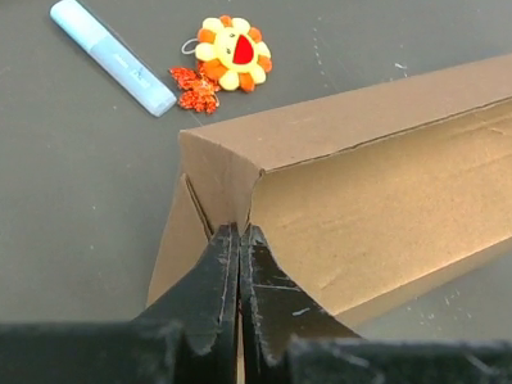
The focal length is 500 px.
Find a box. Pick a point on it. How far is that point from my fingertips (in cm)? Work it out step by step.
Where the fingertips would meet: pixel (240, 239), depth ≈ 14.9 cm
Box: pixel (383, 189), depth ≈ 18.8 cm
Forward = object depth - fingertip depth = 18.8 - 14.9 = 3.9 cm
Right of the fingertips ≈ 5.4 cm
Down from the fingertips ≈ -1.3 cm
Straight-line distance = √(forward² + right² + down²) = √(3.9² + 5.4² + (-1.3)²) = 6.8 cm
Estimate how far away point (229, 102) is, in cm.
40.3
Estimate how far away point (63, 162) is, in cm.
34.7
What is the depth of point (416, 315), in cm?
36.7
